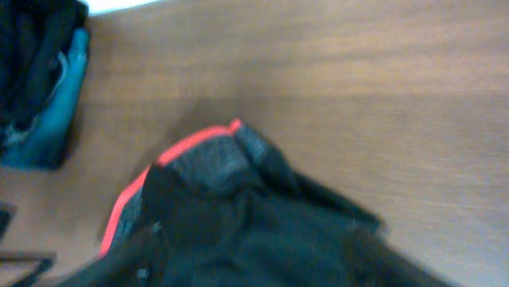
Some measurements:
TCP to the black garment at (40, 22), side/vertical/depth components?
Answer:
left: 29.7 centimetres, up: 7.5 centimetres, forward: 31.8 centimetres
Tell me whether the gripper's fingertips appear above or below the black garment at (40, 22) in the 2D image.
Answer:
below
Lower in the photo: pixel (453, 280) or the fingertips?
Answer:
pixel (453, 280)
